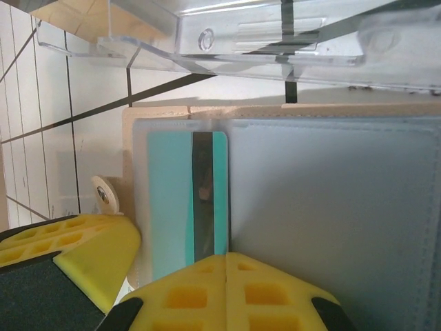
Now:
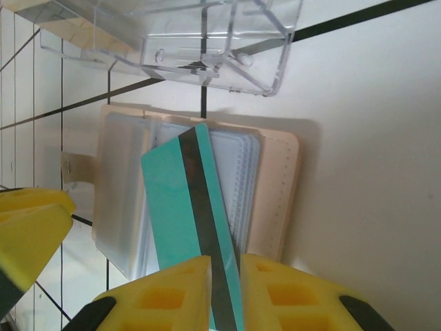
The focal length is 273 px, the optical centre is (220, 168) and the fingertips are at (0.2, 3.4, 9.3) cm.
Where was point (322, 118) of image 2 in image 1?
out of view
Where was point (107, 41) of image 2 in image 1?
[126, 24]
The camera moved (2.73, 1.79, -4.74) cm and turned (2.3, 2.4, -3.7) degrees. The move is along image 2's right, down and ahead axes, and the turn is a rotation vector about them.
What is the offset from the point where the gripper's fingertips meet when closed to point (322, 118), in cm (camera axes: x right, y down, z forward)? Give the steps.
Match in image 1: out of view, so can't triangulate
Depth by eye ≈ 9.3 cm
Right of the camera = (x − centre x) × depth / focal length = (322 − 220) × 9.3 / 273 = 3.5 cm
Down from the camera = (y − centre y) × depth / focal length = (118 − 168) × 9.3 / 273 = -1.7 cm
Offset = (right, down, depth) − fingertips = (3.5, -1.7, 9.3) − (0.2, 3.4, 9.3) = (3.3, -5.1, 0.0) cm
Between the fingers? no
